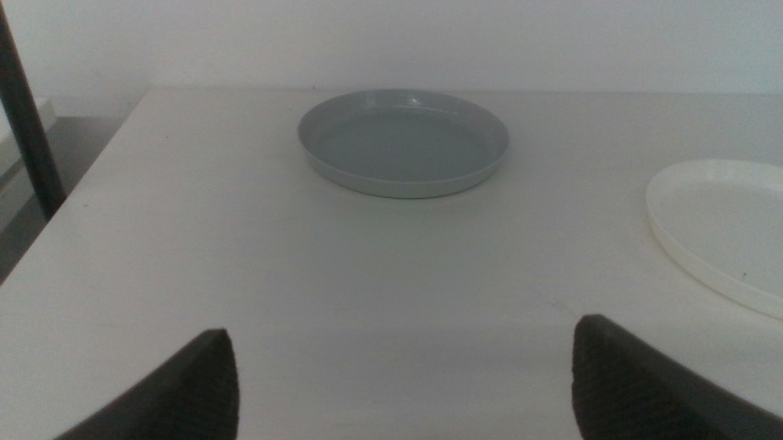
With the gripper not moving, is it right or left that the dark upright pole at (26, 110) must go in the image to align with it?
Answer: right
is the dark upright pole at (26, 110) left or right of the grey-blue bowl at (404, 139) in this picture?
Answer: left
